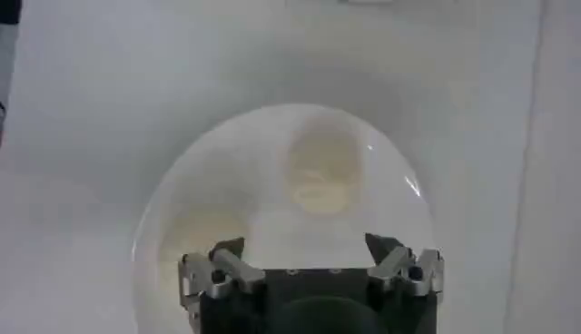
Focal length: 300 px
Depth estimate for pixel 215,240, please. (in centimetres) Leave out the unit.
28.2
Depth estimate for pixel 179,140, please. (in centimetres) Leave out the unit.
27.9
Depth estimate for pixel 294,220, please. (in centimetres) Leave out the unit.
30.7
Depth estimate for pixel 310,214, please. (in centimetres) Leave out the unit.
31.1
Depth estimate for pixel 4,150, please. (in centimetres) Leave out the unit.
24.0
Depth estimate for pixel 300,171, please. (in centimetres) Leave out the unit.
30.5
